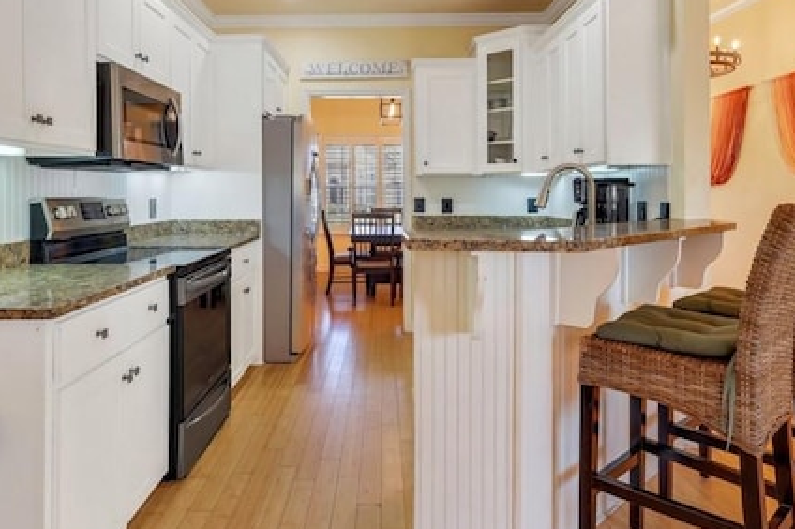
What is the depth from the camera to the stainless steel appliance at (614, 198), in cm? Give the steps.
Opposite edges: (614, 178), (614, 223)
Physical size across the view ≈ 25.5 cm
Size in pixels = 223 − 178 = 45 px
Focal length ≈ 560 px
Depth = focal length × physical size ÷ size in pixels = 560 × 25.5 ÷ 45 = 317.3 cm
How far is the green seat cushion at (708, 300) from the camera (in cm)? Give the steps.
Opposite edges: (673, 302), (740, 313)
Physical size across the view ≈ 25.4 cm
Size in pixels = √((740 − 673)² + (313 − 302)²) = 68 px
Depth = focal length × physical size ÷ size in pixels = 560 × 25.4 ÷ 68 = 209.2 cm
